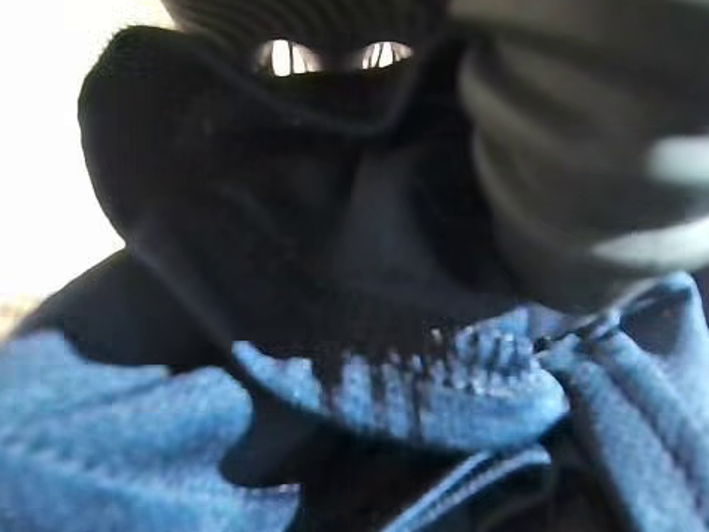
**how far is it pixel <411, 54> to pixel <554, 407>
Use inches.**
2.3 in.

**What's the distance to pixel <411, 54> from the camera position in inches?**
3.1 in.

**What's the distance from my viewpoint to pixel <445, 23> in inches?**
2.5 in.

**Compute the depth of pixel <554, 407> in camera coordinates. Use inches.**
2.5 in.

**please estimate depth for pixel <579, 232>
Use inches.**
2.6 in.

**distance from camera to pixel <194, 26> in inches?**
3.2 in.

